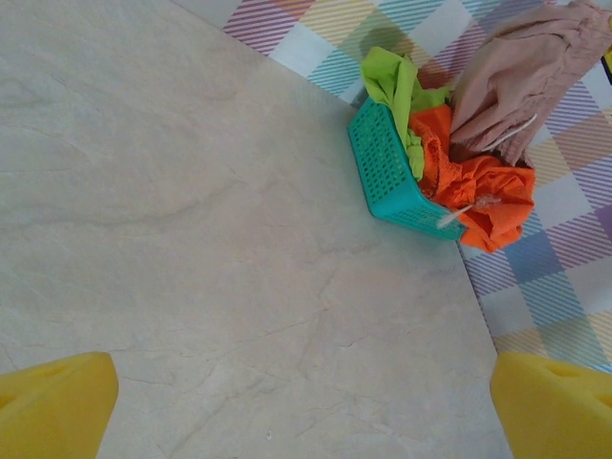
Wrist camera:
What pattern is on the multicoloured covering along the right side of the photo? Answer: It has a checked pattern of coloured squares filled with fine stripes.
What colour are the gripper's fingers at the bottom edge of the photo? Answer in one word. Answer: Yellow
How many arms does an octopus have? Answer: An octopus has eight arms.
what is distance of the basket @ 387,172 to the camera
I need it in cm. Answer: roughly 58.2 cm
which one closer to camera, the surface at 342,324 or the surface at 438,383? Answer: the surface at 342,324
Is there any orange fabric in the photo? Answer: Yes, there is a piece of orange fabric in the photo.
What is the depth value of the surface at 590,412? I need it in cm. Answer: roughly 6.4 cm
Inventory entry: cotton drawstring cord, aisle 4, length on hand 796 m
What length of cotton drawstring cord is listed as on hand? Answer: The entry lists 796 m of cotton drawstring cord on hand.
